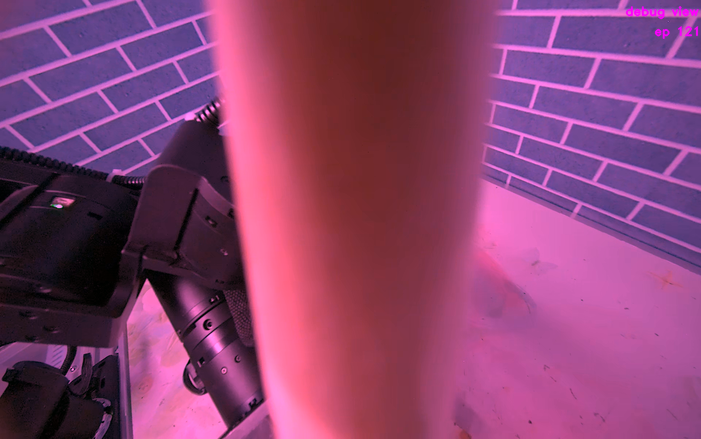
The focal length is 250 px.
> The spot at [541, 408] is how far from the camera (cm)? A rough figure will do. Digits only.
28
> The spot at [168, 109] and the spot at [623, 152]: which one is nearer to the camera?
spot at [623, 152]
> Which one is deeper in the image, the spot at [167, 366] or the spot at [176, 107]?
spot at [176, 107]
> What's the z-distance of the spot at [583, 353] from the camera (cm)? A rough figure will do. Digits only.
30
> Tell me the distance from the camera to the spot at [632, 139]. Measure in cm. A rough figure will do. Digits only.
34
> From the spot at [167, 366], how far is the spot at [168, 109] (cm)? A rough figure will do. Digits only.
43
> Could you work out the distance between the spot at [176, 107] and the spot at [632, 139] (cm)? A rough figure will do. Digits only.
76
